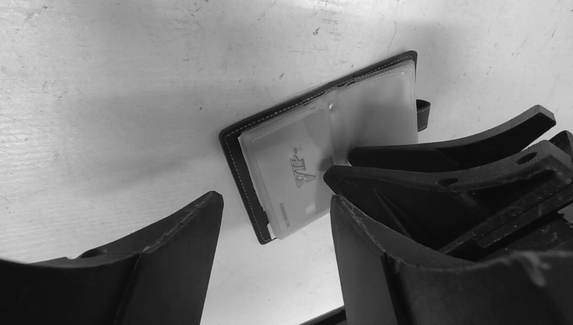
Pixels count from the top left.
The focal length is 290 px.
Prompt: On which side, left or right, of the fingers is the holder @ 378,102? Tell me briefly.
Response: To center on the holder @ 378,102, the arm must translate right.

